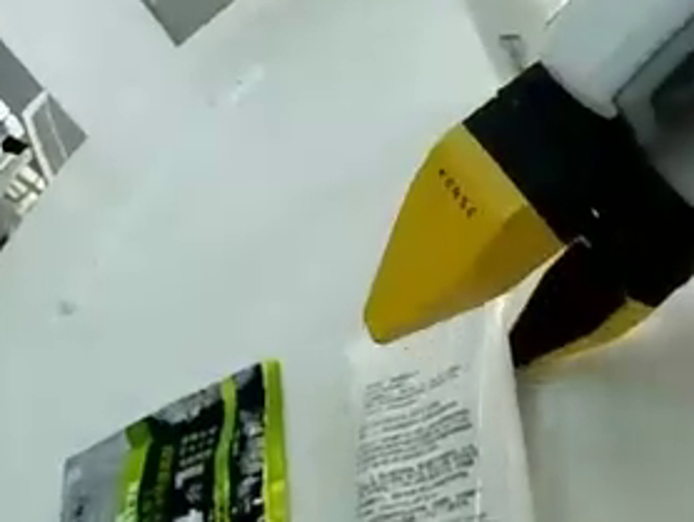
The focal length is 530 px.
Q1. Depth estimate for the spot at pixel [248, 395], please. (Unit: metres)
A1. 0.21 m

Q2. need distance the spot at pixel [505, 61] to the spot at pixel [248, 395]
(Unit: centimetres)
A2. 18 cm

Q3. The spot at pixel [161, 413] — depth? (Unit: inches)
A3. 9 in

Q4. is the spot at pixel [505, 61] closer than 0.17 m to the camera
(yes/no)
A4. no

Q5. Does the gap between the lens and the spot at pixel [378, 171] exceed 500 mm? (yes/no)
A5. no

